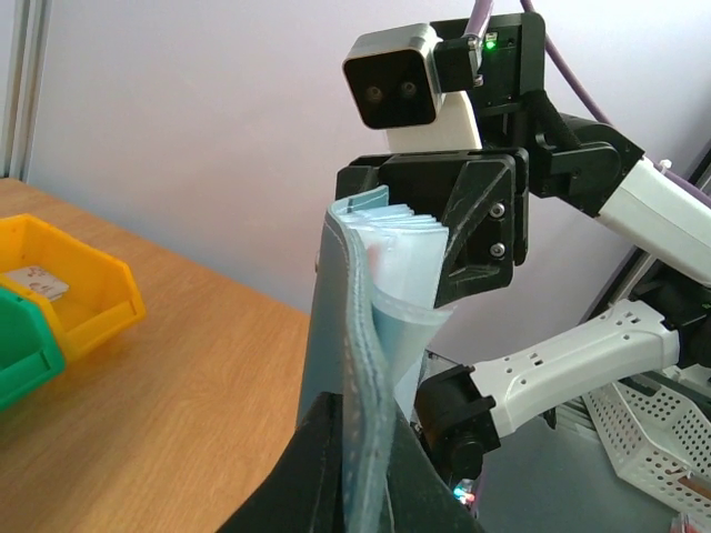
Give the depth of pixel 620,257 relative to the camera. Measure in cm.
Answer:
Pixel 620,257 lies at roughly 68.0 centimetres from the camera.
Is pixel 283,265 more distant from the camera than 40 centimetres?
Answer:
Yep
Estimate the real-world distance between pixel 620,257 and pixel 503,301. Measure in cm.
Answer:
The 3D distance between pixel 620,257 and pixel 503,301 comes to 19.0 centimetres.
